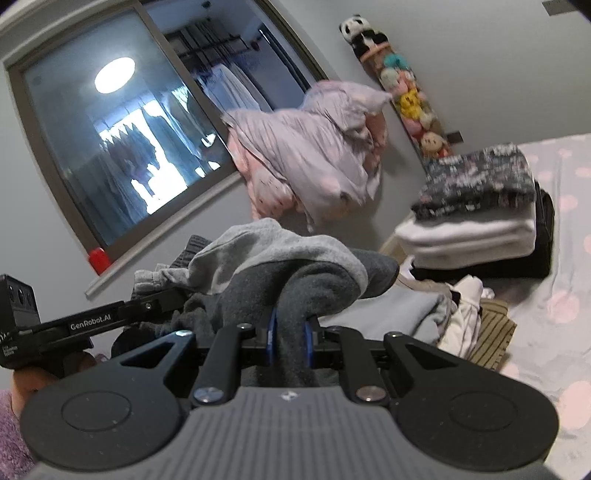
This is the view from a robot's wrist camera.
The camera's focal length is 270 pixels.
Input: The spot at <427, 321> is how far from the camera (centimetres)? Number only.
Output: 29.2
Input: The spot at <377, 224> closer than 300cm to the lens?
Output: yes
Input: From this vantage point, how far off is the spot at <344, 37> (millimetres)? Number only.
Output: 1549
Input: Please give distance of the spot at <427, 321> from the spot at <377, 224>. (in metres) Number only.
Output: 1.442
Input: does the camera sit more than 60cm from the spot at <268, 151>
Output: yes
